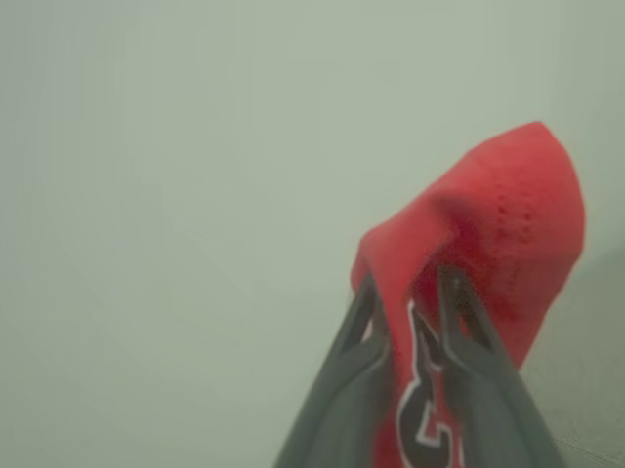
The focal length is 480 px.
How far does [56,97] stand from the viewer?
482 mm

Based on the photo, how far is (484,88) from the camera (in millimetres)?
748

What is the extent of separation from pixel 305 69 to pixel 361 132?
0.110 m

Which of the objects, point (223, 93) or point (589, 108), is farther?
point (589, 108)

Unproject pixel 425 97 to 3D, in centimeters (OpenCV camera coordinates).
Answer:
(16.6, -20.3, 69.1)

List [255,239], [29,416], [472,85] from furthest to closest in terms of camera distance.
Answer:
[472,85]
[255,239]
[29,416]

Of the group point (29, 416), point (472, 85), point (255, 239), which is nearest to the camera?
point (29, 416)

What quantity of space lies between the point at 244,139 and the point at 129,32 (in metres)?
0.147

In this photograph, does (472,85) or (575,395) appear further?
(472,85)

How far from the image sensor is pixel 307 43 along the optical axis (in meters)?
0.591

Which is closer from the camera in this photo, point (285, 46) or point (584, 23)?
point (285, 46)

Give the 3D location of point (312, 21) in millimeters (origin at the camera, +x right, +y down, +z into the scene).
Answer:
(1, -256, 590)

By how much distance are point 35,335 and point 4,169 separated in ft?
0.504

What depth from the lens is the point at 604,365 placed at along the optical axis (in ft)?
1.773

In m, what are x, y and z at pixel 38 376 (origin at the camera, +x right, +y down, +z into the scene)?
(-0.253, 0.135, 0.503)

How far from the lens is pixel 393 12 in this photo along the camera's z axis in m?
0.640

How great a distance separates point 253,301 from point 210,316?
0.172 ft

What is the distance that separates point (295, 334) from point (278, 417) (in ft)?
0.365

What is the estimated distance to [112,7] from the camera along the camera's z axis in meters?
0.492

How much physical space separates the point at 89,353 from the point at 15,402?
0.071 meters

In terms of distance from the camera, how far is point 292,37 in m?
0.581

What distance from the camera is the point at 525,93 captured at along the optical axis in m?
0.783

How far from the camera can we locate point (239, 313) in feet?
1.960
